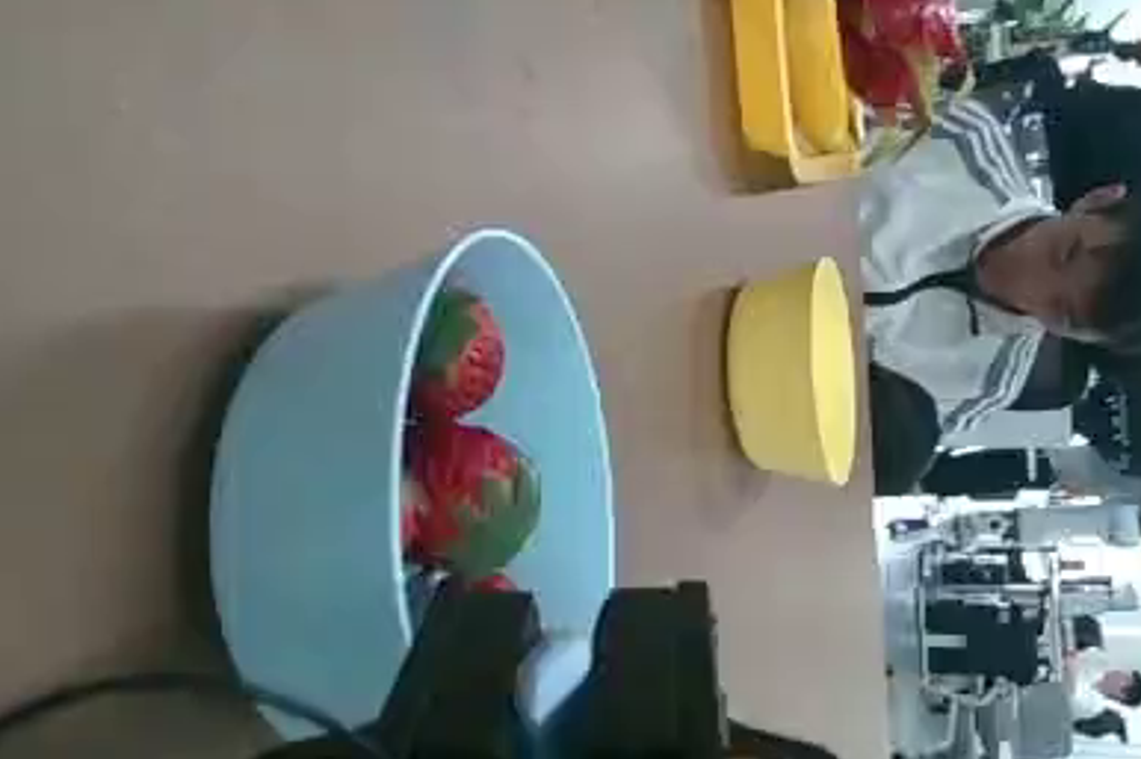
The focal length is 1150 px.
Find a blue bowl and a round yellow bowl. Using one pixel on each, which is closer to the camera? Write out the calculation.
Blue bowl: at (302, 521), depth ≈ 19.2 cm
Round yellow bowl: at (790, 326), depth ≈ 55.2 cm
Depths: 19.2 < 55.2
Answer: blue bowl
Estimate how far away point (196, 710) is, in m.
0.216
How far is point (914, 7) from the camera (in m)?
0.714
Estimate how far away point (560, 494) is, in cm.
29.2
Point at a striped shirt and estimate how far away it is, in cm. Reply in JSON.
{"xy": [953, 193], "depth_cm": 141.3}
